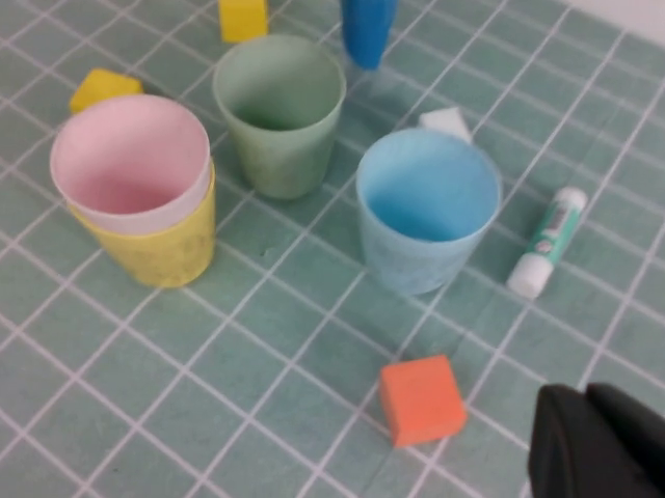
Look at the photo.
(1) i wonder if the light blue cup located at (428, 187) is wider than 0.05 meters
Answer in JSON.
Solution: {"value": true}
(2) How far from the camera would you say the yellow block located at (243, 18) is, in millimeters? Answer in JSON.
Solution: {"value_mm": 483}
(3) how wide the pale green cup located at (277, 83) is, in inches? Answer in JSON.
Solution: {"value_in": 2.8}
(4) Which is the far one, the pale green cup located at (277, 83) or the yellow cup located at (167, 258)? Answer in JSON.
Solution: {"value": "pale green cup"}
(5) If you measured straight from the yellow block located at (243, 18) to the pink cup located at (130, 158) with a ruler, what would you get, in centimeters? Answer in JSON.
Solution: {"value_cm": 18.5}
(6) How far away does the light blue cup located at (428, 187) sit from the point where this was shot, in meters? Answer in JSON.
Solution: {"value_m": 0.381}
